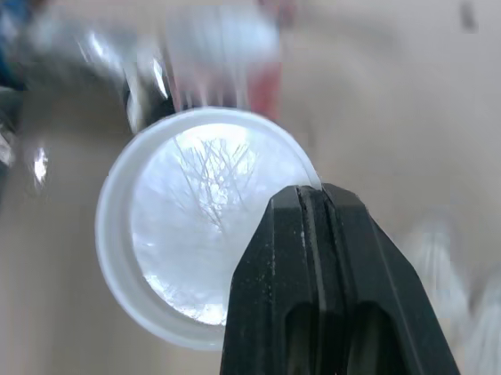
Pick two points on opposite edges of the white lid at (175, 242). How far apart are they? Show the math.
Physical span ≈ 6.7 cm
Edges: (130, 315), (255, 114)
Span in pixels = sqrt((255 - 130)^2 + (315 - 114)^2) = 237 px
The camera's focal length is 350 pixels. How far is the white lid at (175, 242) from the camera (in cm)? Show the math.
Distance from the camera = focal length * physical span / span in pixels = 350 * 6.7 / 237 = 9.9 cm
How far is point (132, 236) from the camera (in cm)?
10.8
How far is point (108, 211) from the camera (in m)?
0.10
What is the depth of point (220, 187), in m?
0.11
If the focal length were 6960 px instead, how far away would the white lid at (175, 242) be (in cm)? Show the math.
Distance from the camera = focal length * physical span / span in pixels = 6960 * 6.7 / 237 = 196.8 cm
